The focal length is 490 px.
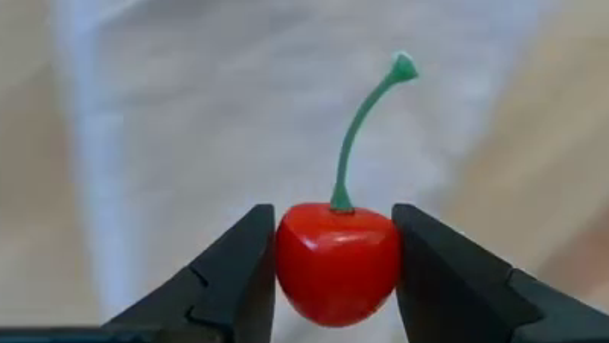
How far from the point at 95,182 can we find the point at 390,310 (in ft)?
0.43

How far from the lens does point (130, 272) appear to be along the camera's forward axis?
164mm

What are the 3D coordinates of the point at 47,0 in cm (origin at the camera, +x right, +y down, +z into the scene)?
(-7.9, -5.2, 14.7)

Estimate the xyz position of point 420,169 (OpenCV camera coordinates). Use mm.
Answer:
(48, -1, 205)

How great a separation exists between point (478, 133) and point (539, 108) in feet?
0.14

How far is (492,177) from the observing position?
0.23m

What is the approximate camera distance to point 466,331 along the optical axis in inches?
2.80

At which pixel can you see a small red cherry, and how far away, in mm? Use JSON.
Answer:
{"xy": [335, 266], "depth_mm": 91}

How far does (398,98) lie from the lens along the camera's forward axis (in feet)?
0.64

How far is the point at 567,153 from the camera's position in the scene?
0.25m

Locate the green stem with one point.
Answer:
[355,125]

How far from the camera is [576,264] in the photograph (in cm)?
26.7

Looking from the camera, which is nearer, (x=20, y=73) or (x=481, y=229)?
(x=20, y=73)

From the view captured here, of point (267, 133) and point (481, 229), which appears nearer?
point (267, 133)

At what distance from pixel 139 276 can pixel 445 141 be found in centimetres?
13.3

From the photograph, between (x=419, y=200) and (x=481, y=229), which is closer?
(x=419, y=200)

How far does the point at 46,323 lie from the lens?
16.3cm

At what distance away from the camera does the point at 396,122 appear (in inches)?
7.77

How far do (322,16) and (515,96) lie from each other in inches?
4.38
